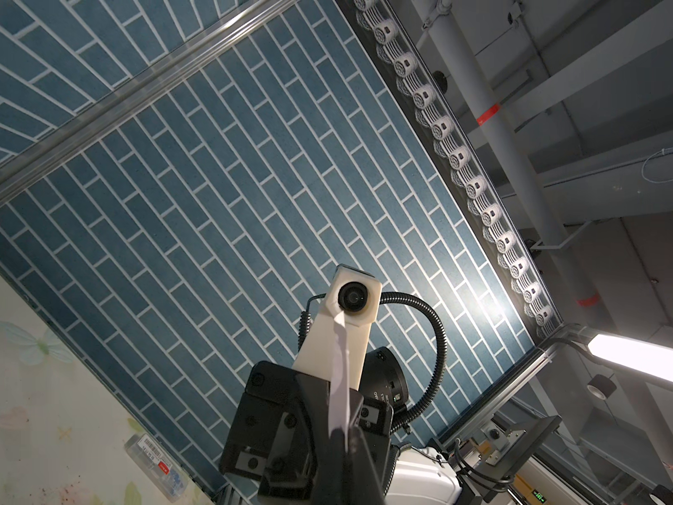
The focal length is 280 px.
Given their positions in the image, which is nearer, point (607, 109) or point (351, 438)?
point (351, 438)

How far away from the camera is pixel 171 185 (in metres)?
0.614

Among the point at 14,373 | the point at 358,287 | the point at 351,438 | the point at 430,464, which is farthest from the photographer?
the point at 14,373

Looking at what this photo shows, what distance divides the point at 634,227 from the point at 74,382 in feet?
9.343

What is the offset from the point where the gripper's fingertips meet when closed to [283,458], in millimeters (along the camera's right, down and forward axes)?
(-34, 56, 68)

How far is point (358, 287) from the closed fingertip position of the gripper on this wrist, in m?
0.095

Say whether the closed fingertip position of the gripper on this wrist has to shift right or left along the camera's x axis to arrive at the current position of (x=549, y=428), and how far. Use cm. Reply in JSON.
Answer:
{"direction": "right", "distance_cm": 44.6}

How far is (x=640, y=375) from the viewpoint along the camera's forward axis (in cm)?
52.0

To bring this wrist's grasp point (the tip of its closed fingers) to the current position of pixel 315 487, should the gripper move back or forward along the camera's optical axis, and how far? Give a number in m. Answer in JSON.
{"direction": "back", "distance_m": 0.030}

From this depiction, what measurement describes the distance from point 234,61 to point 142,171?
288 millimetres

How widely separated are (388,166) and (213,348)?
0.559 m

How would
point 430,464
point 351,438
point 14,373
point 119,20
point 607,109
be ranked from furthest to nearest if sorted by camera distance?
1. point 607,109
2. point 119,20
3. point 14,373
4. point 430,464
5. point 351,438

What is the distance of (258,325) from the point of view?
640mm

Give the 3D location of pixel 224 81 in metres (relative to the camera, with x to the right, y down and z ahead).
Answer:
(-0.235, -0.336, 0.630)

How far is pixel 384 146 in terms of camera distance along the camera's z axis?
68.1 cm

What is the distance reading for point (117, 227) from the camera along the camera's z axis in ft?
1.966

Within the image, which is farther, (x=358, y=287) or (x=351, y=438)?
(x=358, y=287)

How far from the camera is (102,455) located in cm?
44.9

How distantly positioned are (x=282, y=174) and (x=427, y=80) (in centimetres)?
39.6

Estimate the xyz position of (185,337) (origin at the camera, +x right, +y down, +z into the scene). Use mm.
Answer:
(-327, 175, 617)

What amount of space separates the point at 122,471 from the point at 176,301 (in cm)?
28.6

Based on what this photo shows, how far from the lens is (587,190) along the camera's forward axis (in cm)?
177.4

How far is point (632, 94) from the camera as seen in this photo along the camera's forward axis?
1.661 meters

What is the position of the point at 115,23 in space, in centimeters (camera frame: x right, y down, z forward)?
(-34.6, -33.6, 48.1)

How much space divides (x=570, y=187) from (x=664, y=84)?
0.597 meters

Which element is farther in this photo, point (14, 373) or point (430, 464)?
point (14, 373)

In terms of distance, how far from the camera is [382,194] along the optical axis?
67.9cm
